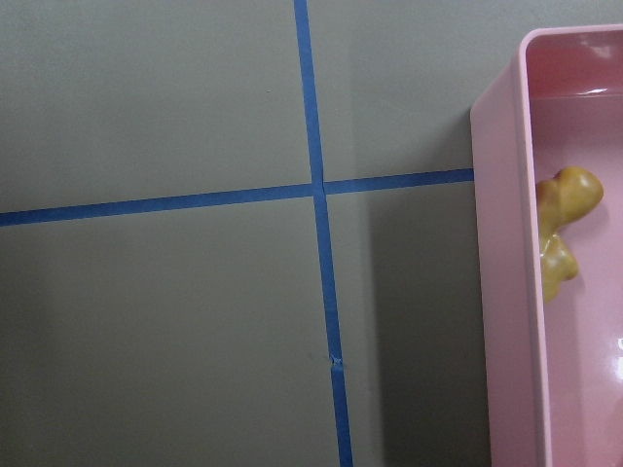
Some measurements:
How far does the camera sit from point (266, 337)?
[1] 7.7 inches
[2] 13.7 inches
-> [2] 13.7 inches
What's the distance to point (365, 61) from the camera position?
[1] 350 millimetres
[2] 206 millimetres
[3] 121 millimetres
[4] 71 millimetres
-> [1] 350 millimetres
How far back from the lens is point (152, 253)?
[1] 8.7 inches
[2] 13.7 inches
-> [2] 13.7 inches
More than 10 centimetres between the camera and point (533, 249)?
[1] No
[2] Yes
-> [2] Yes
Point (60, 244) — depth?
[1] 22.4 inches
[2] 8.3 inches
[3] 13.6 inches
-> [3] 13.6 inches
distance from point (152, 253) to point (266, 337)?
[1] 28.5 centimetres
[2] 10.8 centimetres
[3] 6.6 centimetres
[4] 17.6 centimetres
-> [2] 10.8 centimetres
